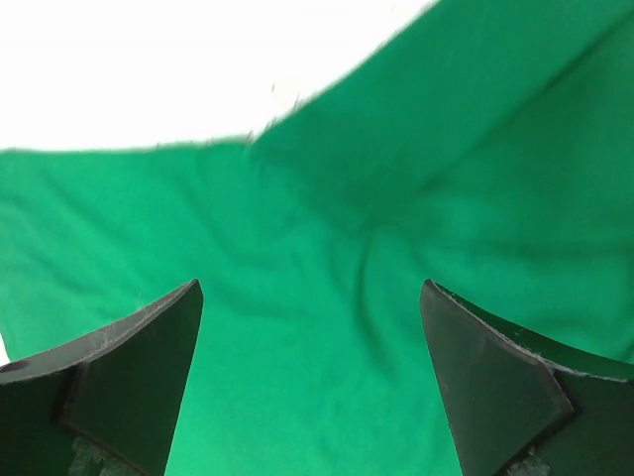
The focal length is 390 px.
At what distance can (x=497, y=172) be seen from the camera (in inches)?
6.32

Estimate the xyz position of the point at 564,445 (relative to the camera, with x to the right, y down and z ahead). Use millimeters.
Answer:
(42, 35, 65)

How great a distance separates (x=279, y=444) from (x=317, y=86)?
237 millimetres

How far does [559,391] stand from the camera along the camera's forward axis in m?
0.07

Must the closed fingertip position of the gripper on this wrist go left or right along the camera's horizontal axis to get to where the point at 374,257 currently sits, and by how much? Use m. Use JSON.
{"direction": "right", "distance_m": 0.032}

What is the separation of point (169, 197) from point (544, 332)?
0.22 metres

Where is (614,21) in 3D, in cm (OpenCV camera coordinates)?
(10.1, -7.3, 12.9)

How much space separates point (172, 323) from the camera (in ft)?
0.39

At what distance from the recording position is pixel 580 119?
14.3cm

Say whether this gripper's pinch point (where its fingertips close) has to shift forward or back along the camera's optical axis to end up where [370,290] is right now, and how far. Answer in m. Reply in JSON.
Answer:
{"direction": "forward", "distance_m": 0.056}

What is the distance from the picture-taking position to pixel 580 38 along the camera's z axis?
13.4 centimetres

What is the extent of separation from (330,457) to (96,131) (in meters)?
0.27

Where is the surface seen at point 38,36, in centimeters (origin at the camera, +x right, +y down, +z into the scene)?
(-19.4, -14.2, 26.9)

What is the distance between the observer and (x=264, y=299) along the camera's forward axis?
0.24m

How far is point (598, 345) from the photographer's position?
159 millimetres

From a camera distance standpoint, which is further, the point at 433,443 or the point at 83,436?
the point at 433,443

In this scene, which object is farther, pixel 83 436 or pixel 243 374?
pixel 243 374

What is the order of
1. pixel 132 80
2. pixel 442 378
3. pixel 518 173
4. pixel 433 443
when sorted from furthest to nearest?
pixel 132 80 → pixel 433 443 → pixel 518 173 → pixel 442 378

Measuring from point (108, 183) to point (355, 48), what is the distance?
0.660 feet

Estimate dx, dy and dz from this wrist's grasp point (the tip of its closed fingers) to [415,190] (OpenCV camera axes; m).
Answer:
(0.048, -0.043, 0.029)

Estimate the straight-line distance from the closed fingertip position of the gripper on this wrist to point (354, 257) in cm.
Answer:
6.0

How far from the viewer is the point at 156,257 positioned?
0.907ft

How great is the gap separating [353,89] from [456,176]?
0.06 m

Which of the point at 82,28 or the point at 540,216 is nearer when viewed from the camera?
the point at 540,216

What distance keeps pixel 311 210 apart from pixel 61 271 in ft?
0.85

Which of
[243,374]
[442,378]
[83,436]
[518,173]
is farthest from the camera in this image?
[243,374]

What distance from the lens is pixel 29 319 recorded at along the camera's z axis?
1.282 ft
